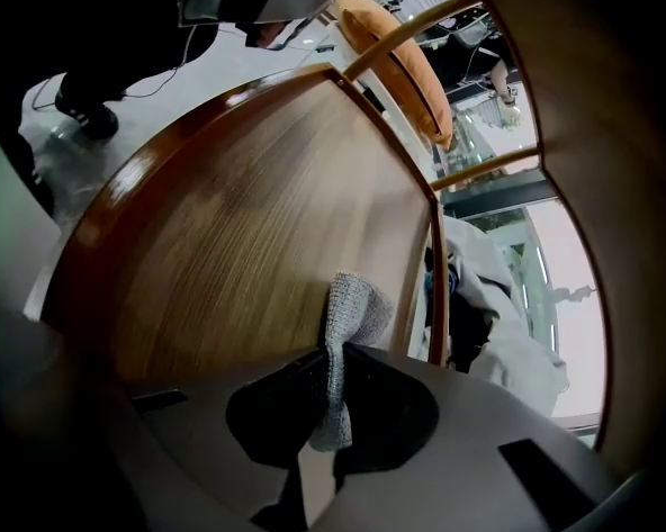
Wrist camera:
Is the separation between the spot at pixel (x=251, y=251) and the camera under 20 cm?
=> Yes
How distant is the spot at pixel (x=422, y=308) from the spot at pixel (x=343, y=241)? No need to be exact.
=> 31 cm
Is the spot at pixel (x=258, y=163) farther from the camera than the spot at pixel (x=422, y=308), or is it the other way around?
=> The spot at pixel (x=422, y=308)
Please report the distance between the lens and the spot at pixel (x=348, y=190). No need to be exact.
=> 14 cm
